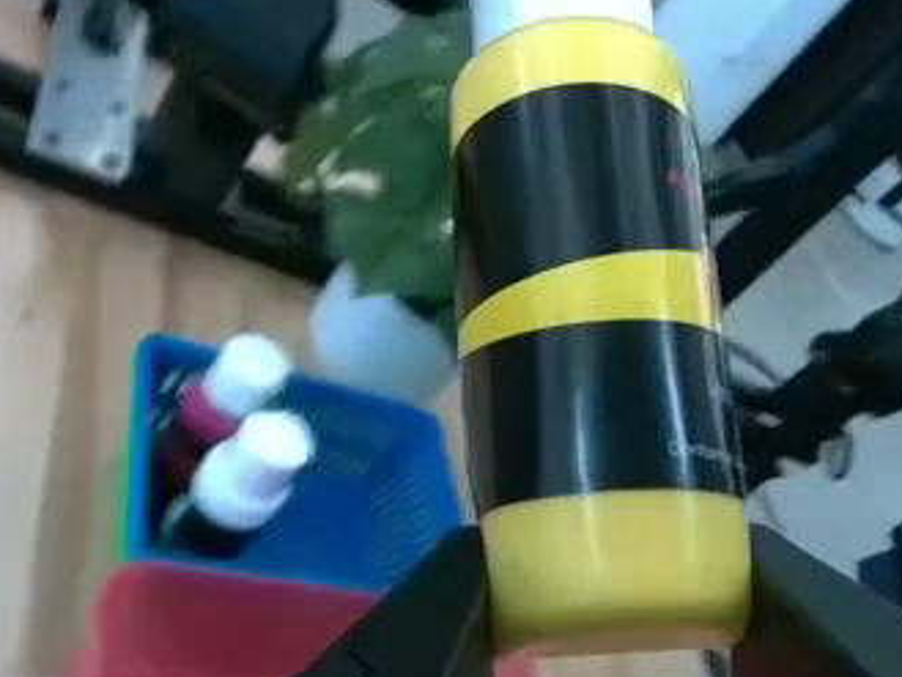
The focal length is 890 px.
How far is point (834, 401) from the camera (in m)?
0.846
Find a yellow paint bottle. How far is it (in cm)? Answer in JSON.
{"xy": [607, 464], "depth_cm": 9.1}
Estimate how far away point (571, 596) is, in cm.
8.8
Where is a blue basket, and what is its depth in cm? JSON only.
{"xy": [368, 516], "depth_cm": 47.2}
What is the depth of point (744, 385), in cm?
87.1
